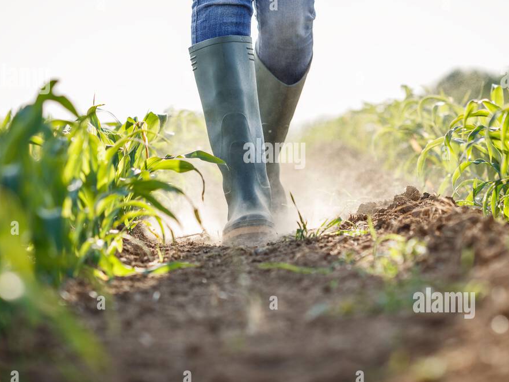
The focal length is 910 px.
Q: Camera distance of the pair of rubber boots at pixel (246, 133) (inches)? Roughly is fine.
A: The depth is 69 inches.
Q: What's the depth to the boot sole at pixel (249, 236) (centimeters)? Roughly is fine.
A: 167 centimeters.
